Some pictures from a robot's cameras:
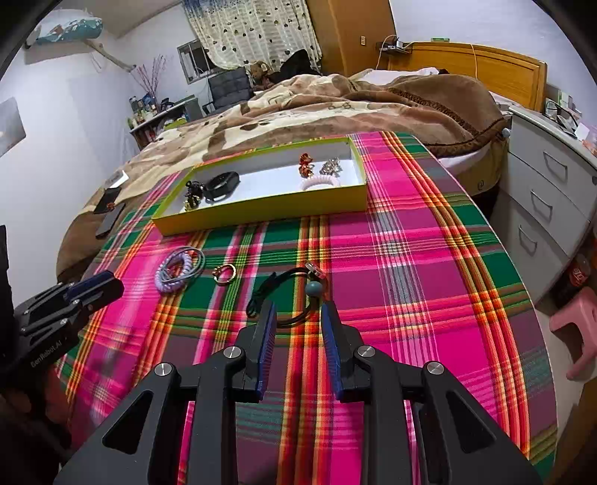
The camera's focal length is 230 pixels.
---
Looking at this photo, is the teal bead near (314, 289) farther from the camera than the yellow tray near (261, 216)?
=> nope
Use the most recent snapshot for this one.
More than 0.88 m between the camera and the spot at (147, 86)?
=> yep
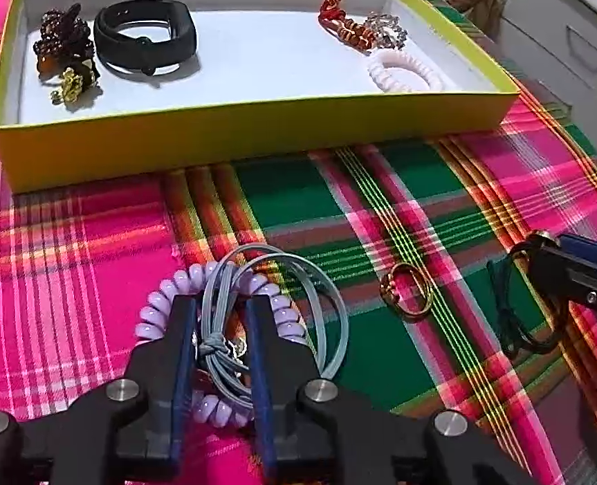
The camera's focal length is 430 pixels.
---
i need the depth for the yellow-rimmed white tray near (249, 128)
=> The depth is 0.160 m.
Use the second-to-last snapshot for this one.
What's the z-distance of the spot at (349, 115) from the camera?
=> Close to 0.705 m.
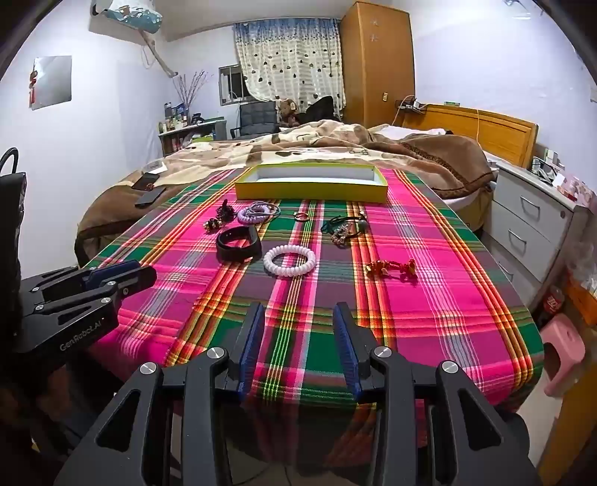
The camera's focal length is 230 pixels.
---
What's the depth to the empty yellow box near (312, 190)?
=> That's 0.393 m.
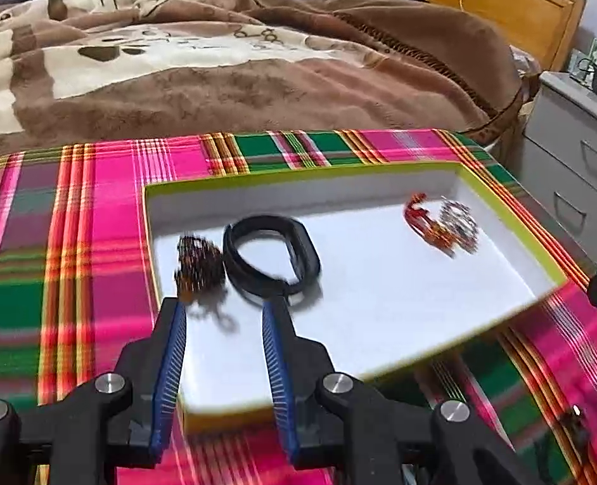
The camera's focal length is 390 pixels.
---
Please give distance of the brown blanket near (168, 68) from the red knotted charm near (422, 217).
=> Close to 0.489 m.
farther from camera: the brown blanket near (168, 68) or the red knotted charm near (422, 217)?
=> The brown blanket is the farther one.
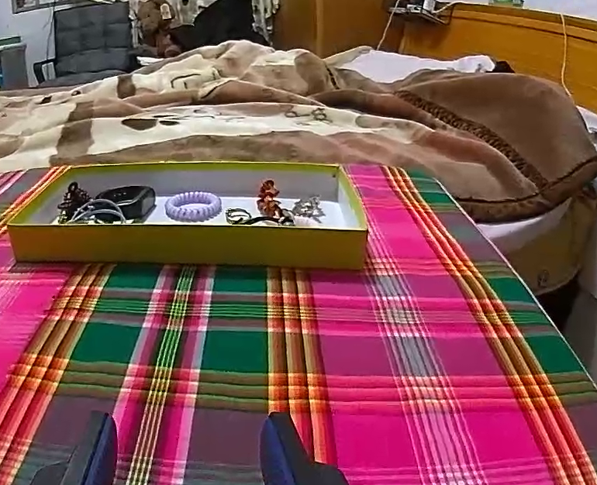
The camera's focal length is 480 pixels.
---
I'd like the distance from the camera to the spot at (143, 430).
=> 0.203 m from the camera.
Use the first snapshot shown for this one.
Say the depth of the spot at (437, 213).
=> The spot at (437, 213) sits about 0.211 m away.
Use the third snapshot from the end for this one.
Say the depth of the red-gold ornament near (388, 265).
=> Roughly 0.222 m from the viewpoint.
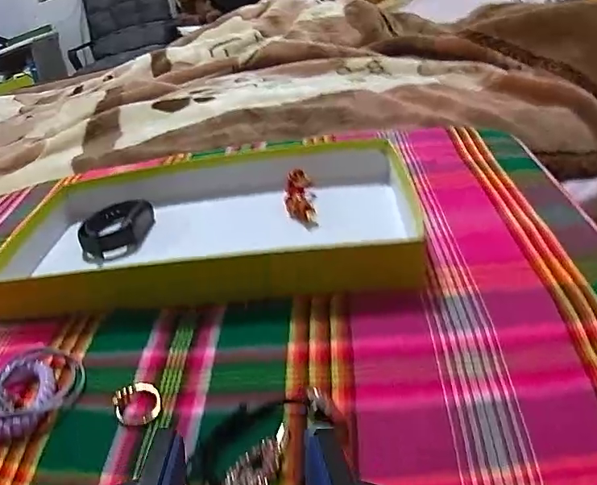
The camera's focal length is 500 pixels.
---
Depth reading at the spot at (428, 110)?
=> Around 0.698 m.
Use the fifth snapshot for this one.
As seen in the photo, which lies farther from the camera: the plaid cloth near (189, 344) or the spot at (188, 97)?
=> It's the spot at (188, 97).
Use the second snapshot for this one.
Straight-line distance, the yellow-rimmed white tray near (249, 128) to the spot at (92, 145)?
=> About 0.060 m, straight-line.
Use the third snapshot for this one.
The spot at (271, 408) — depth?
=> Its depth is about 0.128 m.
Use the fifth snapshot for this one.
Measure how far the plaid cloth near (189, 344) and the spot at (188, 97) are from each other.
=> About 1.091 m apart.
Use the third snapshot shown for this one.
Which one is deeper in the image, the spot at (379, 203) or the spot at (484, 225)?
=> The spot at (484, 225) is the farther one.
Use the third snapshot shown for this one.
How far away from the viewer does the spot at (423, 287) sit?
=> Roughly 0.205 m from the viewpoint.
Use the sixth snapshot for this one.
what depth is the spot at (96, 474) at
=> About 0.182 m.
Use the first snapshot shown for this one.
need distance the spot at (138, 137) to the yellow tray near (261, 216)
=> approx 2.689 m
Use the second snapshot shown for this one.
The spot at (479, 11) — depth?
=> Roughly 0.732 m.
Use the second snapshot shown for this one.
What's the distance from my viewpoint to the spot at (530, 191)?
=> The camera is 0.227 m from the spot at (530, 191).
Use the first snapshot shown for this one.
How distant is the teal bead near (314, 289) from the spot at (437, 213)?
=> I'd say 0.158 m.
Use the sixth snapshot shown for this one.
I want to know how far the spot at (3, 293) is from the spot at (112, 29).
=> Approximately 2.498 m.
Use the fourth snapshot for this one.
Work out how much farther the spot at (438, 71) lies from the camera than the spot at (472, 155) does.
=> It's 0.358 m farther away.
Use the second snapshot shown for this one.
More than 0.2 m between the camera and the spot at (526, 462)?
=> nope
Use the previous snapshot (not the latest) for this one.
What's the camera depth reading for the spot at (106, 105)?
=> 1.112 m.
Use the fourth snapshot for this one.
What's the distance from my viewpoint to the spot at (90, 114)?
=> 0.442 m from the camera.
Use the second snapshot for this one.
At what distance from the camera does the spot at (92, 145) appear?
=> It's about 0.133 m away.
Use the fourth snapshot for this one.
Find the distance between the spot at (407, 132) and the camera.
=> It's roughly 0.442 m from the lens.
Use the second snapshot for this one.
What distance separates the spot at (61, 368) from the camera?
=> Looks like 0.108 m.
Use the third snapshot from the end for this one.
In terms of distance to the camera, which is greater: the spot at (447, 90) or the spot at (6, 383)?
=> That would be the spot at (447, 90).
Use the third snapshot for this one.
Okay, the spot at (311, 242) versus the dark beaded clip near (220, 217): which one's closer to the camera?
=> The spot at (311, 242) is closer to the camera.
